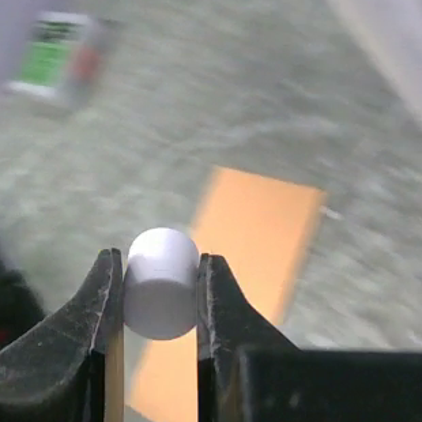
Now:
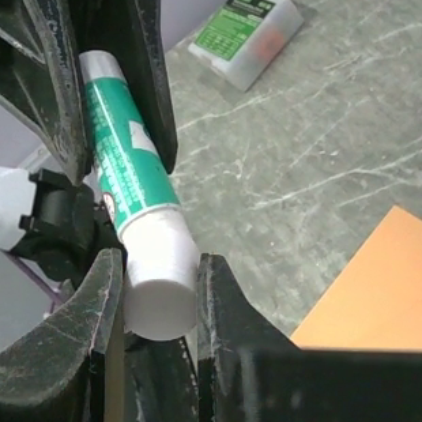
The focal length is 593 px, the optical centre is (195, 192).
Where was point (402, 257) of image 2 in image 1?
[236, 210]
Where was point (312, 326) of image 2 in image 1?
hidden
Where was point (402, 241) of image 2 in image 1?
[232, 196]
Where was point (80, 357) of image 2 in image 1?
on the gripper
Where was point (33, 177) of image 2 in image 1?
out of view
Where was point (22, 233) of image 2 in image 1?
out of view
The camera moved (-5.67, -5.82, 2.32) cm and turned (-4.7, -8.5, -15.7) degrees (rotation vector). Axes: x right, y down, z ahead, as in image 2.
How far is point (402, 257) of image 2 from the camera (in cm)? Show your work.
Same point in image 1: (236, 210)
Lens distortion: small
Without the rotation = (236, 210) rotated by (4.7, 8.5, 15.7) degrees = (325, 185)
Disparity in x = 325 − 402 = -77 px
Pixels from centre = 325 − 195 = 130 px
Depth = (focal length × move right − pixels from centre × move ahead) ÷ disparity = (593 × (-5.67) − 130 × 2.32) ÷ (-77) = (-3362.31 − 301.6) ÷ (-77) = -3663.91 ÷ (-77) = 47.6 cm
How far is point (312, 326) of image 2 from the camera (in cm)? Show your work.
Same point in image 1: hidden, so can't triangulate
Depth by eye ≈ 48.7 cm
